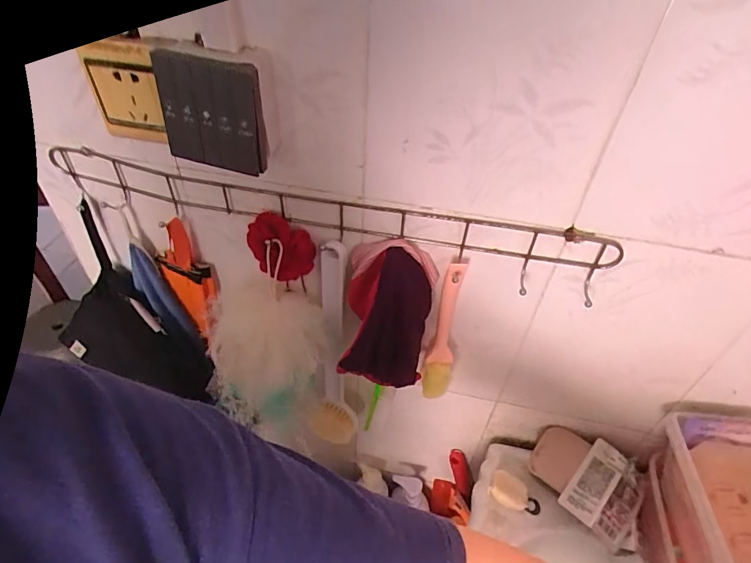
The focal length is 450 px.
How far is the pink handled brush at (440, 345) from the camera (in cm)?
50.8
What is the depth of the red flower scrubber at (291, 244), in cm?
49.2
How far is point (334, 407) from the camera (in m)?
0.555
